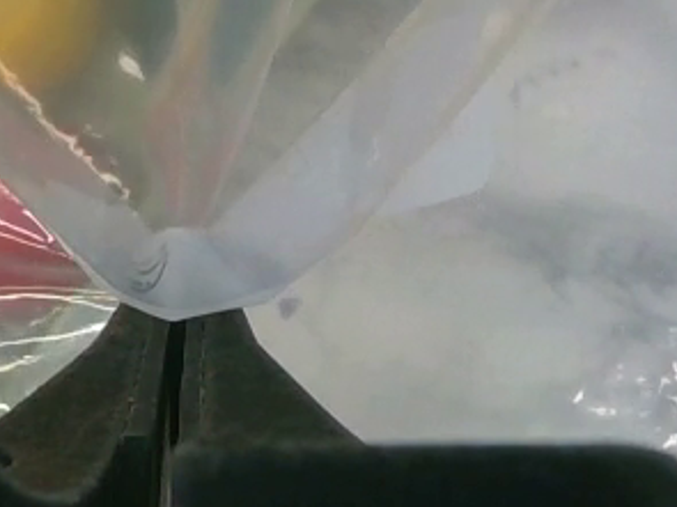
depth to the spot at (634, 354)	36.5 centimetres
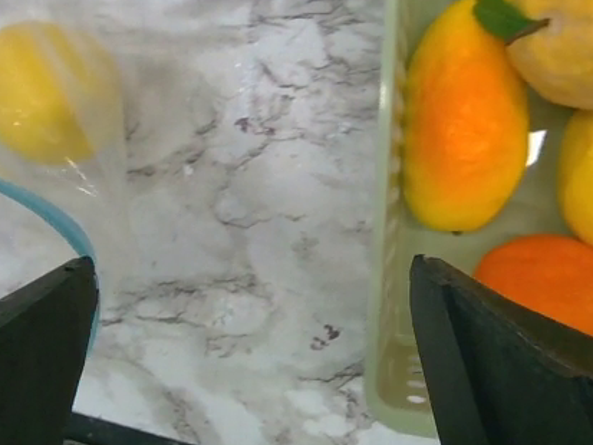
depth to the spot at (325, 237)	33.7 centimetres
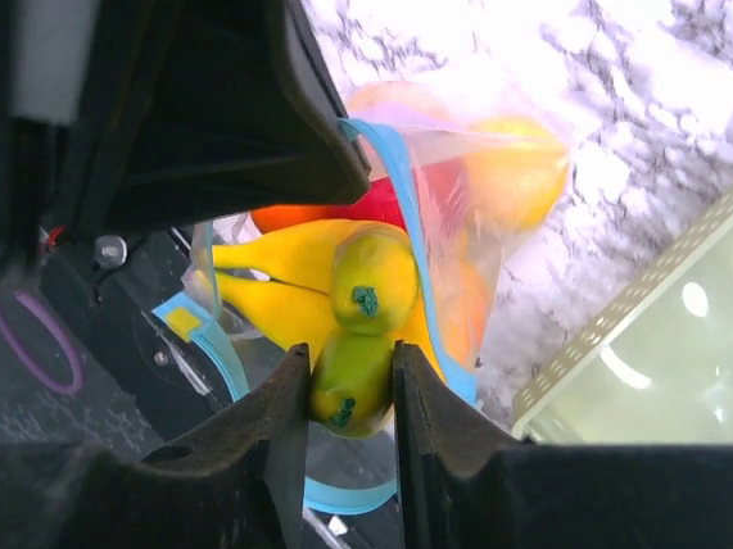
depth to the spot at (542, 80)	37.9 centimetres
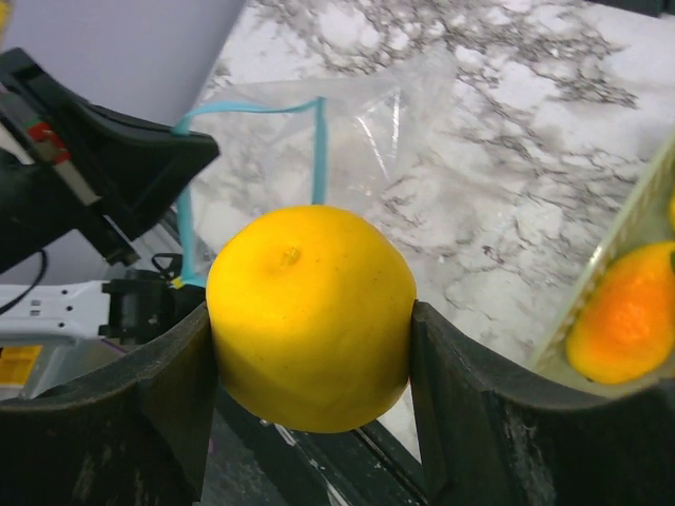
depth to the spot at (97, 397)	6.6 centimetres
